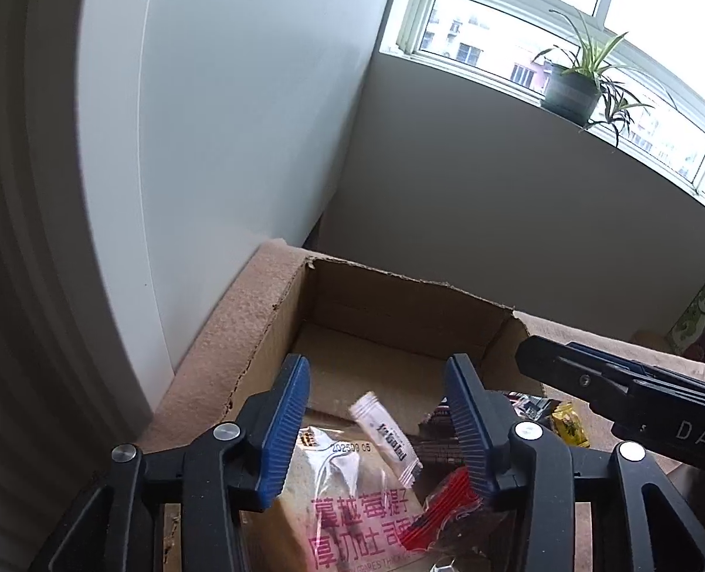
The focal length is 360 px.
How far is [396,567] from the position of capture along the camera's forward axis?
0.117 meters

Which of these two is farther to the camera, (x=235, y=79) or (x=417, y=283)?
(x=417, y=283)

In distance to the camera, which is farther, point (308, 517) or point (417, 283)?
point (417, 283)

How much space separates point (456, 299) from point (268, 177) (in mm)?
210

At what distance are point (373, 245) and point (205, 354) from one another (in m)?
0.645

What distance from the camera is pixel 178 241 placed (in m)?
0.200

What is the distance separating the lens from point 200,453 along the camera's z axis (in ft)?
0.236

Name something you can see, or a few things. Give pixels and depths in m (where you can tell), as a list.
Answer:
- small pink sachet [387, 437]
- potted plant [578, 85]: 0.585 m
- bagged bread slice [361, 531]: 0.123 m

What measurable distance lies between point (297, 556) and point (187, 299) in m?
0.185

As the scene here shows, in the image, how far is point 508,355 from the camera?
0.248 meters

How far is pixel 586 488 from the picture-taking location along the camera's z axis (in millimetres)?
58

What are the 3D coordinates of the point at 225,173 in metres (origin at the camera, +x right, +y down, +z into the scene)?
(-0.091, -0.078, 0.236)

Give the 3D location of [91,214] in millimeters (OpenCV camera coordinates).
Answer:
(-99, -25, 108)

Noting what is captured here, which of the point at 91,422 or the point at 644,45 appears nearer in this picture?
the point at 91,422

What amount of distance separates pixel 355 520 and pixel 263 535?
0.038 meters

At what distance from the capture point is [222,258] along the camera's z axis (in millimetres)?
284

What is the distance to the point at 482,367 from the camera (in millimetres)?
280

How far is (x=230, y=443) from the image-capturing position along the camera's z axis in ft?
0.250
